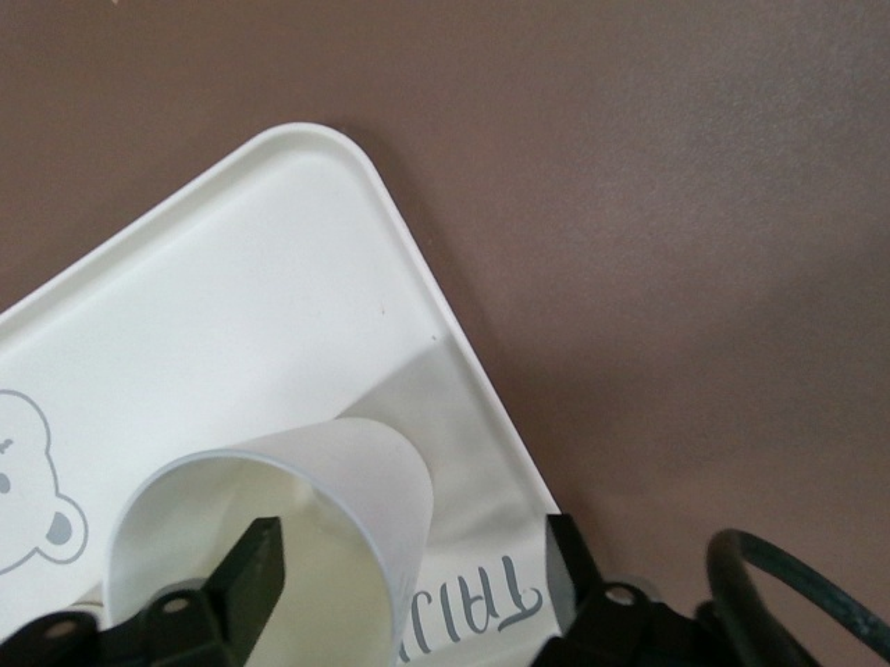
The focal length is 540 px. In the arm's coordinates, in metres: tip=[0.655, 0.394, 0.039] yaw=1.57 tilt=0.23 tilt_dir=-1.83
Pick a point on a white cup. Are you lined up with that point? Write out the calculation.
White cup: pixel (327, 485)
Going straight down, the gripper lands at: (412, 531)
Offset right in the picture ≈ -0.011 m
Offset up in the picture ≈ 0.026 m
Picture right, in the arm's axes = (cos(yaw), sin(yaw)) = (cos(1.57), sin(1.57)) = (0.001, 1.000)
Picture up, in the arm's axes = (-sin(yaw), cos(yaw)) = (-1.000, 0.001)
Move = offset right × picture right + offset up × picture up = -0.011 × (0.001, 1.000) + 0.026 × (-1.000, 0.001) = (-0.026, -0.011) m
New position = tip + move = (0.655, 0.394) + (-0.026, -0.011) = (0.629, 0.383) m
Distance to move = √((-0.026)² + (-0.011)²) = 0.028 m
Lined up (within 0.02 m)? 0.028 ≥ 0.02, so no
